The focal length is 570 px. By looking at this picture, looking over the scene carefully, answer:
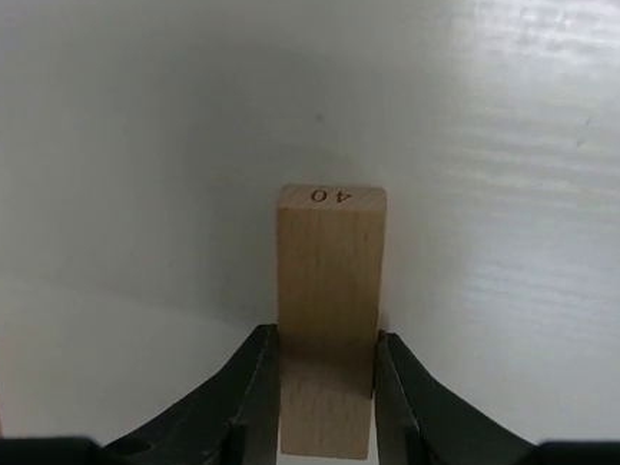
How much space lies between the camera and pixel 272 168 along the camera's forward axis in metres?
0.133

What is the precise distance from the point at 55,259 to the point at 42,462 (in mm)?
128

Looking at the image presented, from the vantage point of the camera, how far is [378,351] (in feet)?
0.403

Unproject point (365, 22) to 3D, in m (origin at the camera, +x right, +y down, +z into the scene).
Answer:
(0.012, -0.043, 0.117)

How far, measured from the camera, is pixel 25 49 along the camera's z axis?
0.420 ft

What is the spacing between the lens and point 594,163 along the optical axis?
0.405 feet

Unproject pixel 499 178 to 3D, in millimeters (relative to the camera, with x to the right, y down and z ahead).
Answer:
(43, -12, 128)

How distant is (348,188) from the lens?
0.430 feet

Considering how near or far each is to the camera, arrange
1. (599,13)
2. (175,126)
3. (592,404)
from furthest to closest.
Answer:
(592,404), (175,126), (599,13)

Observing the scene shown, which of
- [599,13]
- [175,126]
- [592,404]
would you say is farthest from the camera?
[592,404]

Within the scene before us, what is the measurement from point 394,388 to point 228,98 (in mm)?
72

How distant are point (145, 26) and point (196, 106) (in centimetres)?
1.9

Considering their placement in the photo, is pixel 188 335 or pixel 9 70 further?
pixel 188 335

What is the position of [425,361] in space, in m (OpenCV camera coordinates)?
(0.032, 0.035, 0.152)

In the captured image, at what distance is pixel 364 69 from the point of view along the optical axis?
0.398 feet

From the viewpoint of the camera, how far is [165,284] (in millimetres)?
150

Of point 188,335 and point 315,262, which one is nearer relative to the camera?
point 315,262

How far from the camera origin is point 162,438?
0.249ft

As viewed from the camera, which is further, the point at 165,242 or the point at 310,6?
the point at 165,242

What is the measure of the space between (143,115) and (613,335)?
12.9cm

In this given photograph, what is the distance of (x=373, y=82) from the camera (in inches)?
4.80

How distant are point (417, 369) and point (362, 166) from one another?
48 mm

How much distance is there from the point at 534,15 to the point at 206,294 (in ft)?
0.332
